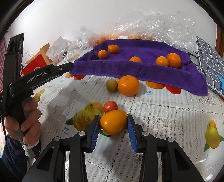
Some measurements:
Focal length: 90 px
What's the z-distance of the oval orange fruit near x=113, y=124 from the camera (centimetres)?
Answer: 10
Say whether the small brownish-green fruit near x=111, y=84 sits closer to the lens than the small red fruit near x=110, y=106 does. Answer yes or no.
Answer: no
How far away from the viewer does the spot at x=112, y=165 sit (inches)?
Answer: 3
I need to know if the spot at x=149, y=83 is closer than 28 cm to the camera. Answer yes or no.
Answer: yes
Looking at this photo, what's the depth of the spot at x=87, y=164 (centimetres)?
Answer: 9
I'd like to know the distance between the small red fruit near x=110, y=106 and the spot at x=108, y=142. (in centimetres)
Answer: 5
